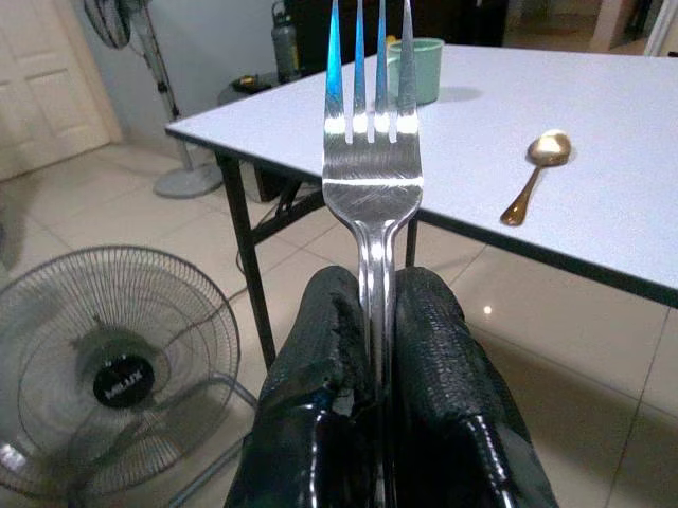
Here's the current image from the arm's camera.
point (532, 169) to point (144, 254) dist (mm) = 592
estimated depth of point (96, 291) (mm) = 679
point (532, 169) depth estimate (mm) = 421
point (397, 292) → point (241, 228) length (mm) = 640
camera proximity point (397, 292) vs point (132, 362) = point (397, 292)
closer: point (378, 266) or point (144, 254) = point (378, 266)
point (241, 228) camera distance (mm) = 704
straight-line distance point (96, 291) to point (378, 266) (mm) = 709
